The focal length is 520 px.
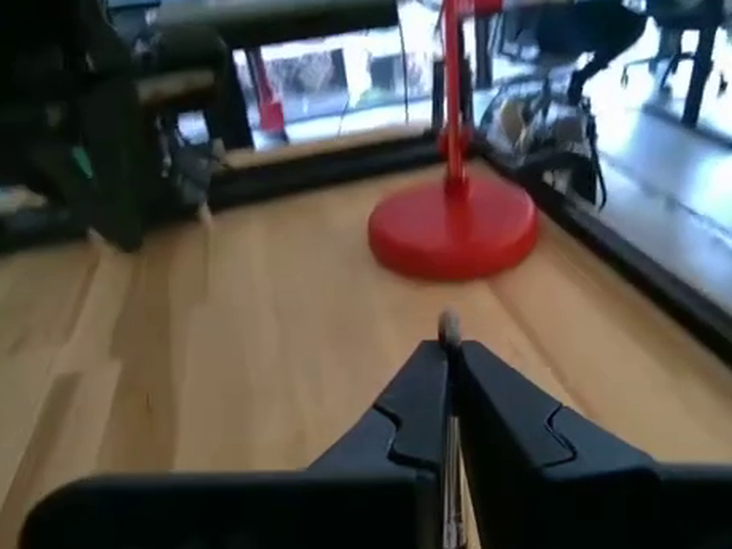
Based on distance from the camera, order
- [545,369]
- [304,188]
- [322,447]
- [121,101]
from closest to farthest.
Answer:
1. [121,101]
2. [322,447]
3. [545,369]
4. [304,188]

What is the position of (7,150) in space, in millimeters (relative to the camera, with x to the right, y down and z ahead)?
(-164, -57, 249)

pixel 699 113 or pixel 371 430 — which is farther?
pixel 699 113

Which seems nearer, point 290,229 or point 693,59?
point 290,229

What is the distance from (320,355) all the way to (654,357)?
212mm

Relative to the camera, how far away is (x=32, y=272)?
1.643 ft

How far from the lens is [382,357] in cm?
33.9

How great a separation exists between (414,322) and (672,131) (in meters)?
3.165

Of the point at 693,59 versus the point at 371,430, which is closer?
the point at 371,430

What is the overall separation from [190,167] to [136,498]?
0.567 meters

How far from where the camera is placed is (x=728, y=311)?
0.308 metres

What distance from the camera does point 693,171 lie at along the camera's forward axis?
7.913 feet

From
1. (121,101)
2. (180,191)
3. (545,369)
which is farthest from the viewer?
(180,191)

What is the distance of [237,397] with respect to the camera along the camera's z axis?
1.074ft

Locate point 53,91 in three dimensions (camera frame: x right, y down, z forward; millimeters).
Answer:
(-145, -85, 251)

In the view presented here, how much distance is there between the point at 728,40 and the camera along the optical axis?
281.8cm

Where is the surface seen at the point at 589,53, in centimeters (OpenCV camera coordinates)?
(118.5, -117.3, 262.7)

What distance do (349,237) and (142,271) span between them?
187mm

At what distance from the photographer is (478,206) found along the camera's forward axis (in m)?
0.441

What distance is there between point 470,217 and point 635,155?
2.662m

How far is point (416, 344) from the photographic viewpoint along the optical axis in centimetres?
34.4

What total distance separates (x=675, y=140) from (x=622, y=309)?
9.705 feet

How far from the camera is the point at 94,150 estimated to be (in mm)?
253
